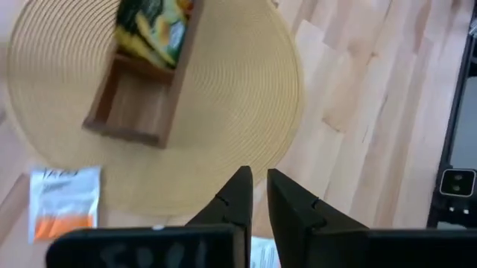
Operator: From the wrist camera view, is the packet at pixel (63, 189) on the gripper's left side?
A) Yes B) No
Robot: A)
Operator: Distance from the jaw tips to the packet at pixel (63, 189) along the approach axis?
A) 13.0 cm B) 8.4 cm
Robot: A)
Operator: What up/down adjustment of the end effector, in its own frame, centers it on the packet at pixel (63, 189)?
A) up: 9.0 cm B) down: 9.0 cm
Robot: B)
